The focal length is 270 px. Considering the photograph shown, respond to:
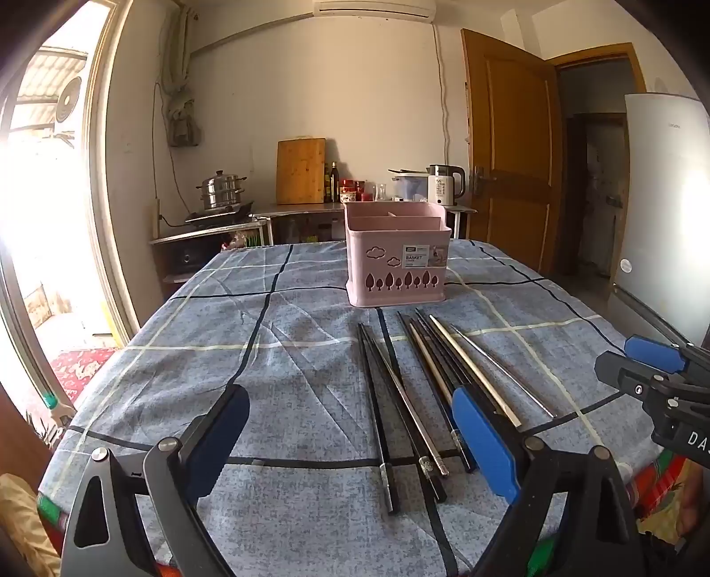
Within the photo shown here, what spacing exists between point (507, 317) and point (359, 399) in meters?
0.252

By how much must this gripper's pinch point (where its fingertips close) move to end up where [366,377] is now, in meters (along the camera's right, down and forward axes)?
(0.015, 0.030, 0.126)

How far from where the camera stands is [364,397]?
9.32 inches

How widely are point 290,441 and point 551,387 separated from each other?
257 millimetres

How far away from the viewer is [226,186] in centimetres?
131.1

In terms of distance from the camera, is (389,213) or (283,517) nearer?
(283,517)

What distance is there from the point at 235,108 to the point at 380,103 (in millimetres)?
972

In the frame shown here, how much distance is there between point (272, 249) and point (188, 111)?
1564mm

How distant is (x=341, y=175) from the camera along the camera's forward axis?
5.321 feet

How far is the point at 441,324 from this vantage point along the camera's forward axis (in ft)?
1.114

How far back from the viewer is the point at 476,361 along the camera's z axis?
27.2 centimetres

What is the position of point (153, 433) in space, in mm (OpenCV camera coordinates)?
(-179, 111, 179)

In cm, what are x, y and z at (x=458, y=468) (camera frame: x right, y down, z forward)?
(7.7, 11.5, 16.4)

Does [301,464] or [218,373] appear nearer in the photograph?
[301,464]

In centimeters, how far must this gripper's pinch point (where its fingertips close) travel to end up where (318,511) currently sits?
9.7

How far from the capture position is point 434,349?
293mm

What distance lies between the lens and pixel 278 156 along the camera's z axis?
150.4cm

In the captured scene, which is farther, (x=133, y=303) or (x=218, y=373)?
(x=133, y=303)

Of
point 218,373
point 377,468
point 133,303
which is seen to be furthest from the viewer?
point 133,303

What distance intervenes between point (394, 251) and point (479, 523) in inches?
12.83

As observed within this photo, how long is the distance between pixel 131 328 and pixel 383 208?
1506 mm

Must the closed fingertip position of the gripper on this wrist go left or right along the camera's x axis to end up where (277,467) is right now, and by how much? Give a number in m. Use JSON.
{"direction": "left", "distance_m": 0.053}

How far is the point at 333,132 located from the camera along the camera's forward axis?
1490 millimetres

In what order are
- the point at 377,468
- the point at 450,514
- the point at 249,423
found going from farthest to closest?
the point at 249,423 → the point at 377,468 → the point at 450,514

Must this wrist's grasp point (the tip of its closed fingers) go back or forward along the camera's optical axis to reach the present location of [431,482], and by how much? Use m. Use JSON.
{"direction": "forward", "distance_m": 0.024}

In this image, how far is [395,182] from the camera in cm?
159.9

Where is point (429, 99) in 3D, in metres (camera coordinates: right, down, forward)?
(0.526, -1.434, 1.388)
